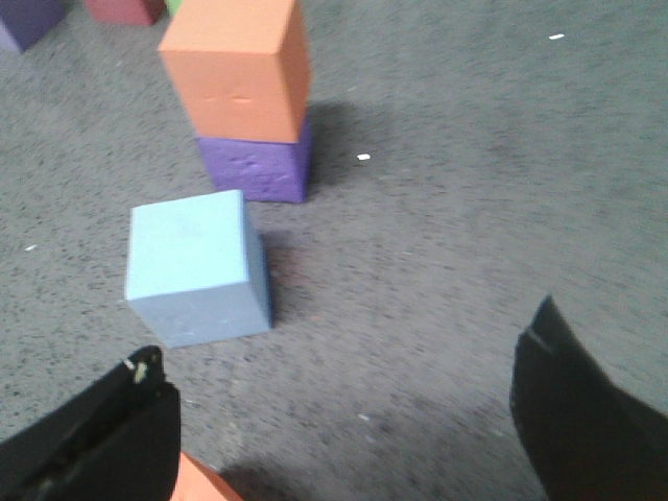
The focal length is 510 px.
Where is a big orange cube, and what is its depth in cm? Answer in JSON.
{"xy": [235, 56], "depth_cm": 25.3}
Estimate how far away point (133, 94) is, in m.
0.427
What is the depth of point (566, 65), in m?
0.410
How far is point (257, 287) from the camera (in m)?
0.274
